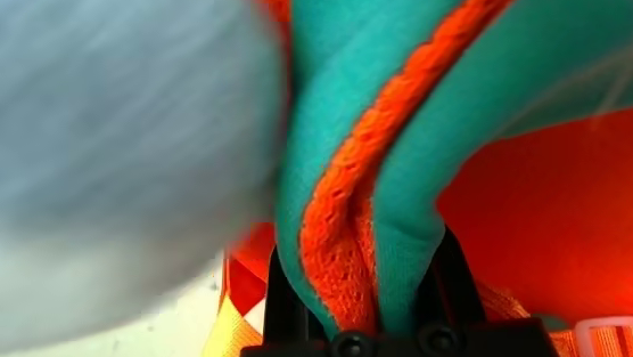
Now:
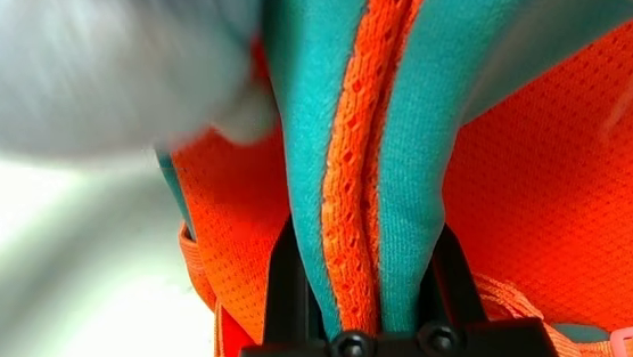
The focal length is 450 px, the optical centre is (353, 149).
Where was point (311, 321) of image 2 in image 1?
on the gripper
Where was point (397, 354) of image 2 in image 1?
on the gripper
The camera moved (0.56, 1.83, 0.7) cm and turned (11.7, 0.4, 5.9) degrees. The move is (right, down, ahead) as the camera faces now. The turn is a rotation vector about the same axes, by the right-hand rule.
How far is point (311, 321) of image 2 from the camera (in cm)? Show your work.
Match in image 1: it moves with the camera, so can't triangulate
Depth by eye ~ 8.0 cm
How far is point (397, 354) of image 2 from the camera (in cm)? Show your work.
Match in image 1: it moves with the camera, so can't triangulate
Depth by eye ~ 6.8 cm
